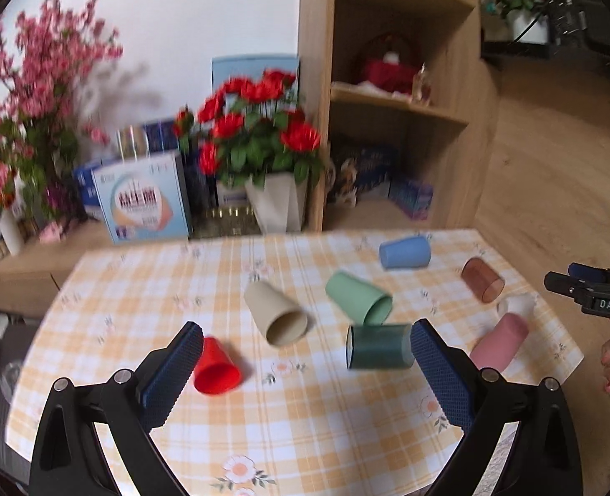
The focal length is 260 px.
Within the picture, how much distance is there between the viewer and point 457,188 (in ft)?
2.142

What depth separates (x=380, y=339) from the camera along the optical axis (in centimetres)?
31.7

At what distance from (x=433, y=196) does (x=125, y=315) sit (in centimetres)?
90.6

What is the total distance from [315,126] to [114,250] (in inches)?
24.25

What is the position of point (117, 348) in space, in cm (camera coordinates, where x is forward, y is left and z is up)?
(32.7, 32.1, -17.1)

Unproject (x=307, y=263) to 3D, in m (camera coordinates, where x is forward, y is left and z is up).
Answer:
(0.558, -0.005, -0.033)

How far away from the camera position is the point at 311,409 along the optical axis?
0.288 meters

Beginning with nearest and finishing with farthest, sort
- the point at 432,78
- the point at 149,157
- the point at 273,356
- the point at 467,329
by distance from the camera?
the point at 273,356 < the point at 467,329 < the point at 149,157 < the point at 432,78

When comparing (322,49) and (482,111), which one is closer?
(322,49)

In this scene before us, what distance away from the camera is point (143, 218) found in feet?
2.055

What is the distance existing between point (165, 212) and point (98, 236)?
1.089ft

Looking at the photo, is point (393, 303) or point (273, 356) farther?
point (393, 303)

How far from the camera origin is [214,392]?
0.963 feet

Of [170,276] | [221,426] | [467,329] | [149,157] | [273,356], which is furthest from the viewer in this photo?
[149,157]

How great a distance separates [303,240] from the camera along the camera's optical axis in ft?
2.085

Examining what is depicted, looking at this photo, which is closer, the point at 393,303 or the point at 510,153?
the point at 393,303

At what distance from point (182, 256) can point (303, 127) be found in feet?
1.292

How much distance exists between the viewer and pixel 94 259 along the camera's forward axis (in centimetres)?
52.5

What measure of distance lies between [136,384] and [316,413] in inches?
11.39

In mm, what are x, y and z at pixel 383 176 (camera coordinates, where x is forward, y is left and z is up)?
(902, -291, 267)

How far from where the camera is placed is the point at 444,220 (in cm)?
72.1

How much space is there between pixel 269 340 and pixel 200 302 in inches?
6.56

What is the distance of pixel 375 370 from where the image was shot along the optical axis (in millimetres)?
338
